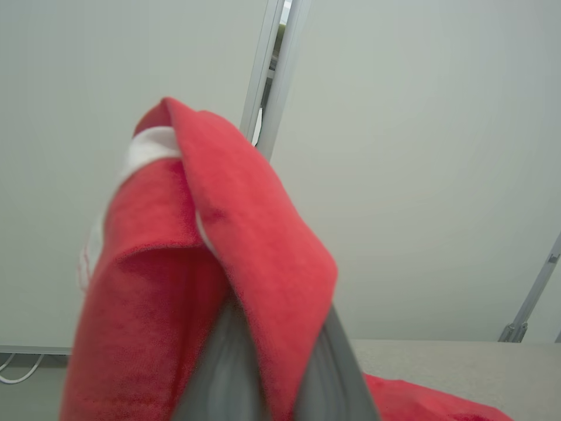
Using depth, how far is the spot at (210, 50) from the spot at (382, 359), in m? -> 0.592 m
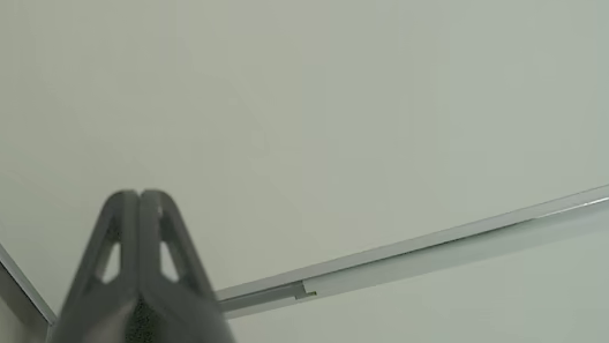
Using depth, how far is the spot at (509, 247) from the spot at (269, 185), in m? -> 0.394 m
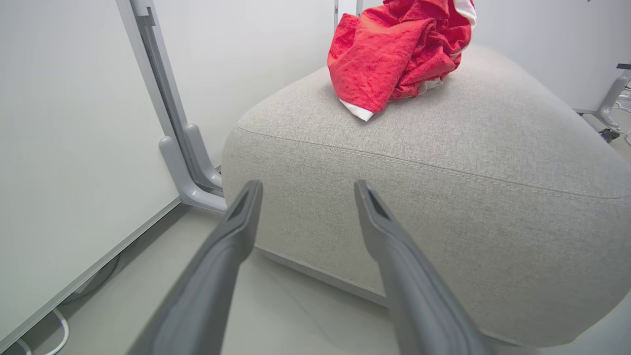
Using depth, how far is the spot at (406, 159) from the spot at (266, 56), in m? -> 0.760 m
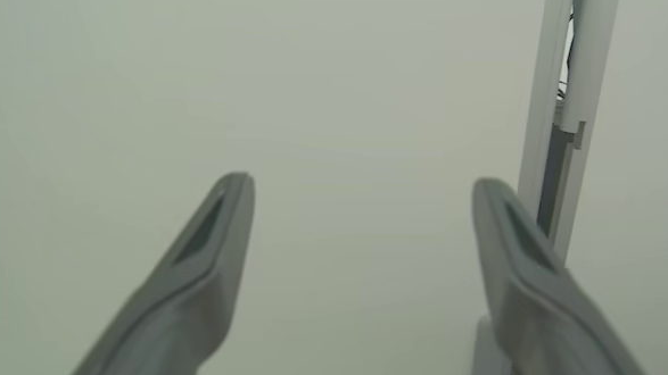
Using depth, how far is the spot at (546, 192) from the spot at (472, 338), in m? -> 0.219 m
